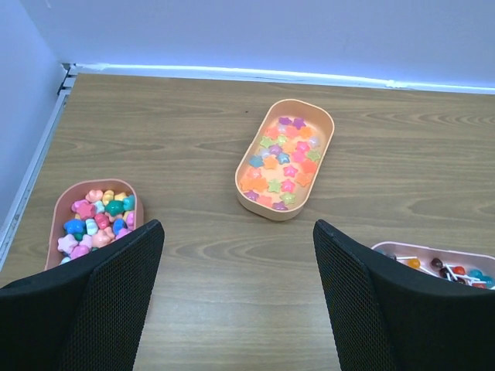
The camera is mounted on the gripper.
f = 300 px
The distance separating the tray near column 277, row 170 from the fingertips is 31.4 cm.
